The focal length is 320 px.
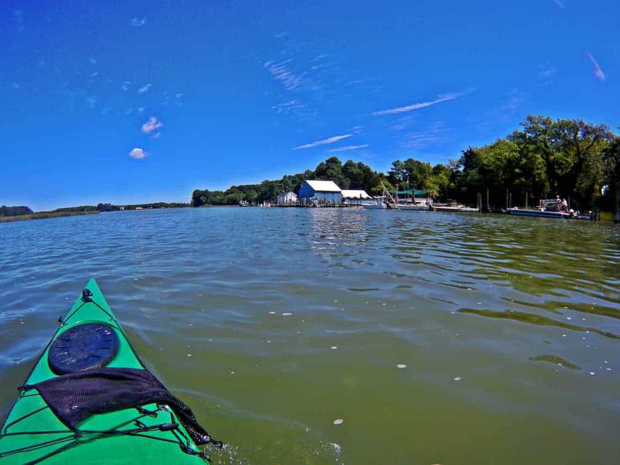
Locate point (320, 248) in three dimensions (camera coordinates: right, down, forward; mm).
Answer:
(404, 612, 12297)

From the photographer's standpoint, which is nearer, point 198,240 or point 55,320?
point 55,320

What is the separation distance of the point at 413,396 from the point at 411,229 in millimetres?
18574

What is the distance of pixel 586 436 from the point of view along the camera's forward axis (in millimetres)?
2592

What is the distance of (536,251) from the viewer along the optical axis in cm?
1138

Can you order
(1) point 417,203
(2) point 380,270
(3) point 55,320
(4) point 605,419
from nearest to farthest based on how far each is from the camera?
(4) point 605,419 → (3) point 55,320 → (2) point 380,270 → (1) point 417,203

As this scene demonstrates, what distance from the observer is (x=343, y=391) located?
10.7ft

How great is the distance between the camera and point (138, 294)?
6.72 metres

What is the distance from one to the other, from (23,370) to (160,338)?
1.47 meters

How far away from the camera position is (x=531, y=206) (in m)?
44.7

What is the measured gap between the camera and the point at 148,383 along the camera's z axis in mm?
2439

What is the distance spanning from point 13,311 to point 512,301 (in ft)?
30.3

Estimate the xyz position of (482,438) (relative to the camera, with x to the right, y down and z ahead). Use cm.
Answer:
(139, 166, 260)

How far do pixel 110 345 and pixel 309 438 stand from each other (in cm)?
198

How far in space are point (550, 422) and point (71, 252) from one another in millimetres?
16077

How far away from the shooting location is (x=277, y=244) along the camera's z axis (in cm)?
1370

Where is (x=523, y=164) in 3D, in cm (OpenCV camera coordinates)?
(2667, -851, 4028)

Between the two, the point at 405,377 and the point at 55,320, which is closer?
the point at 405,377

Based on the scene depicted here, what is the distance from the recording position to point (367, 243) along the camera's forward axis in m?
13.7

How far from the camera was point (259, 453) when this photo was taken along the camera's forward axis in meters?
2.42

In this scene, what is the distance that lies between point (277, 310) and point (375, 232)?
13.7 m

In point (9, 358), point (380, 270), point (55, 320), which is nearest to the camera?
point (9, 358)

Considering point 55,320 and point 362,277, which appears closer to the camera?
point 55,320
